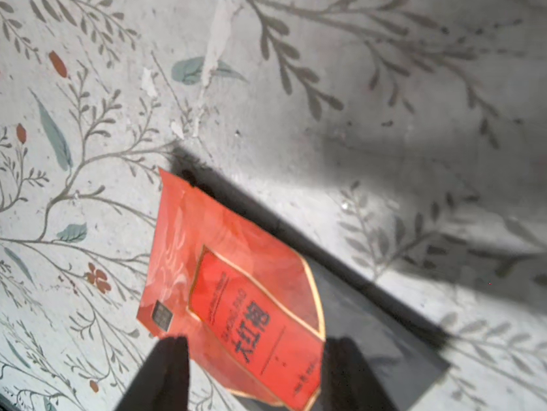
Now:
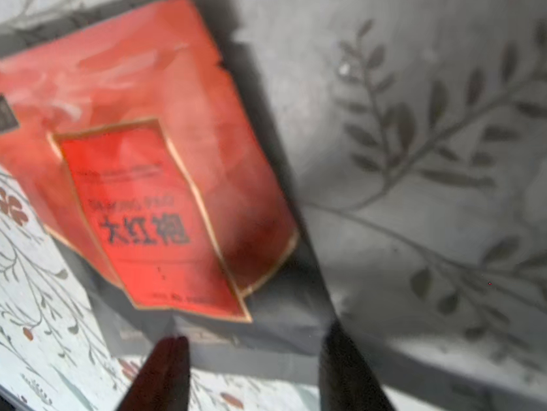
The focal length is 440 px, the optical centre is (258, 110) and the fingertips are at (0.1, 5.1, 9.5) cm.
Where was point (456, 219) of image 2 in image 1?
[418, 299]
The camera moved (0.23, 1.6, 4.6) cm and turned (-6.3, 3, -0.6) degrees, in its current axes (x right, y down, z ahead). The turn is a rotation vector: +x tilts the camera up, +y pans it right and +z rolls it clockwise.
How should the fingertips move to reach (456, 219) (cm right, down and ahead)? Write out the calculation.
Match in image 1: (418, 299)
Lens distortion: small
With the camera's turn undone = (418, 299) rotated by (6.3, -3, 0.6) degrees = (385, 243)
Parallax in x = 385 - 456 = -71 px
Pixels from centre = 385 - 258 = 127 px
Depth = (focal length * move right - pixels from centre * move ahead) / parallax = (440 * 0.23 - 127 * 4.6) / (-71) = (101.2 - 584.2) / (-71) = -483 / (-71) = 6.8 cm
Right of the camera = (x - centre x) * depth / focal length = (456 - 258) * 6.8 / 440 = 3.1 cm
Down from the camera = (y - centre y) * depth / focal length = (219 - 110) * 6.8 / 440 = 1.7 cm
From the fingertips = (right, down, depth) - fingertips = (3.1, 1.7, 6.8) - (0.1, 5.1, 9.5) = (3.0, -3.4, -2.7) cm
Between the fingers? no
